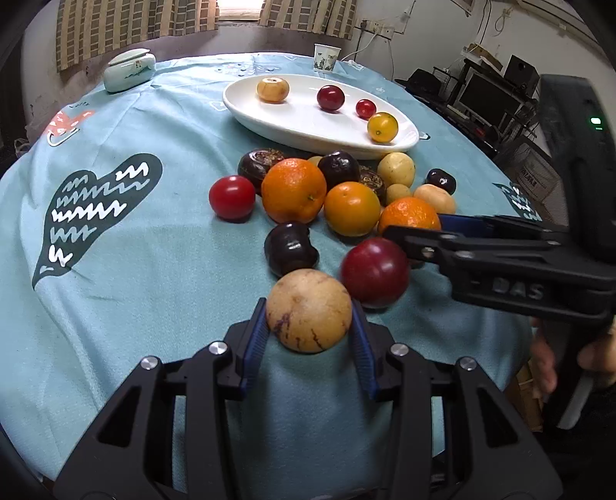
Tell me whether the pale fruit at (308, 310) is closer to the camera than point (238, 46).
Yep.
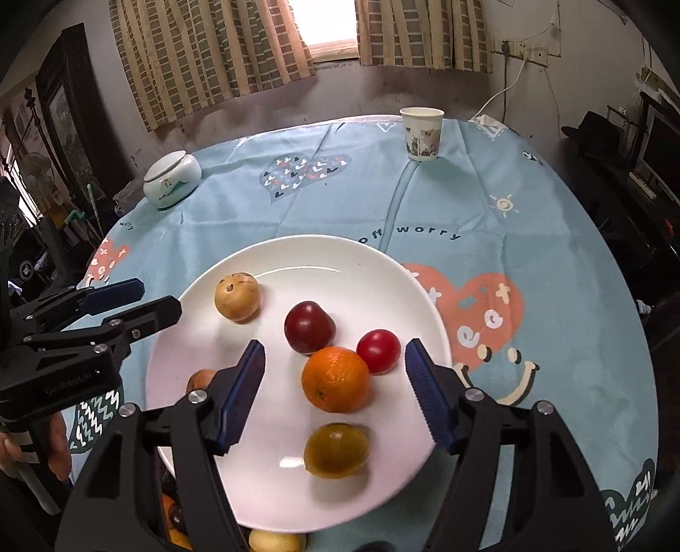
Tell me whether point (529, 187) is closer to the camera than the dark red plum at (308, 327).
Nope.
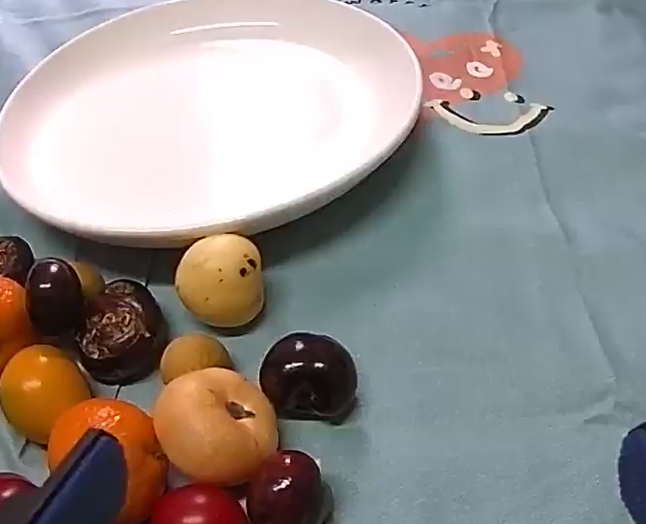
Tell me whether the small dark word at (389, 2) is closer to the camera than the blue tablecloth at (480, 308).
Nope.
